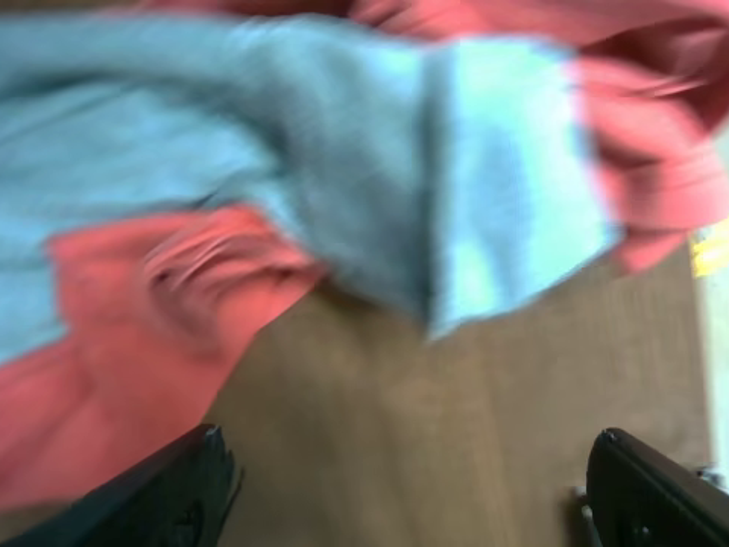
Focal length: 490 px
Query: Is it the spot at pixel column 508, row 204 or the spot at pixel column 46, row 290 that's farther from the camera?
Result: the spot at pixel column 46, row 290
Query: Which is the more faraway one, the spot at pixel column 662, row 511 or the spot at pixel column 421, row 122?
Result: the spot at pixel column 421, row 122
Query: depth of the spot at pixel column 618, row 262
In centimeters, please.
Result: roughly 18.3cm
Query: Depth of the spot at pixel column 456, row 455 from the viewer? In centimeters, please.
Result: roughly 21.1cm
